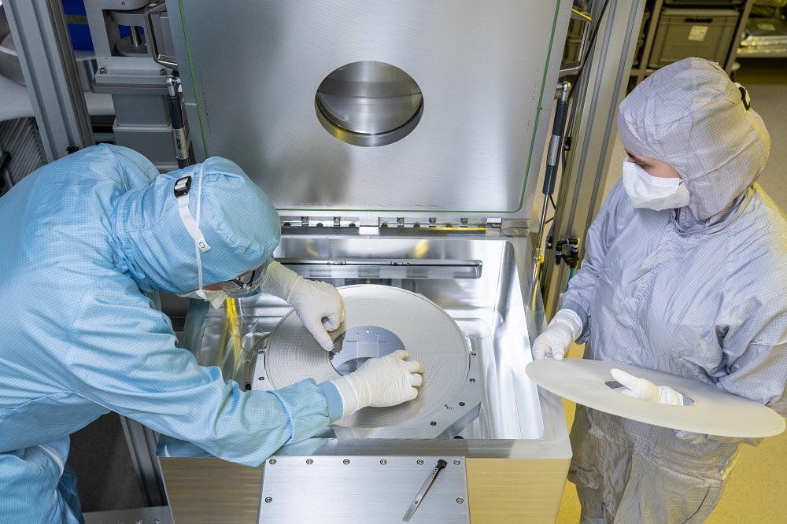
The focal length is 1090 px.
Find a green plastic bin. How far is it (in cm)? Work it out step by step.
Pixel: (692, 35)
Opposite edges: (653, 45), (737, 24)
Size in pixels = √((737 - 653)² + (45 - 24)²) = 87 px
True size ≈ 38.8 cm
Depth = focal length · true size / size in pixels = 1090 · 38.8 / 87 = 486.1 cm
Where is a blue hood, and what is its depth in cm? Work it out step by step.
Pixel: (219, 226)
Opposite edges: (117, 245), (275, 211)
Size in pixels = √((275 - 117)² + (245 - 211)²) = 162 px
True size ≈ 29.7 cm
Depth = focal length · true size / size in pixels = 1090 · 29.7 / 162 = 199.8 cm
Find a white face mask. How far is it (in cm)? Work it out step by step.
Pixel: (653, 189)
Opposite edges: (622, 177), (688, 202)
Size in pixels = √((688 - 622)² + (202 - 177)²) = 71 px
True size ≈ 13.4 cm
Depth = focal length · true size / size in pixels = 1090 · 13.4 / 71 = 205.7 cm
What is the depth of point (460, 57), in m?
2.224
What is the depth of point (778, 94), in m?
5.325
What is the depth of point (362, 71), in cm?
241.3
